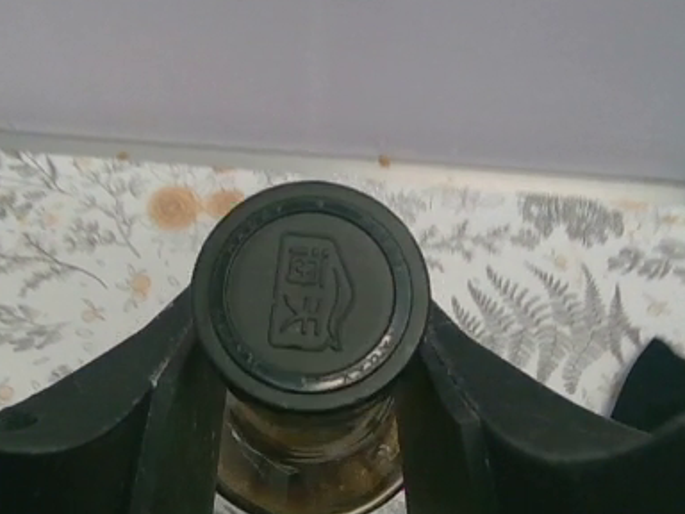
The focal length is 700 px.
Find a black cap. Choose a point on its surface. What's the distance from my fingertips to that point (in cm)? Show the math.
Where the fingertips would meet: at (309, 293), depth ≈ 14.9 cm
Black cap: at (313, 277), depth ≈ 10.4 cm
Ahead = object depth - fingertip depth = 10.4 - 14.9 = -4.5 cm
Right of the fingertips ≈ 0.1 cm
Down from the fingertips ≈ -0.8 cm
Straight-line distance = √(ahead² + right² + down²) = √((-4.5)² + 0.1² + (-0.8)²) = 4.6 cm
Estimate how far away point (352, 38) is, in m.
0.470
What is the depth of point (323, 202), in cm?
11.0
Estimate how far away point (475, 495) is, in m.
0.063
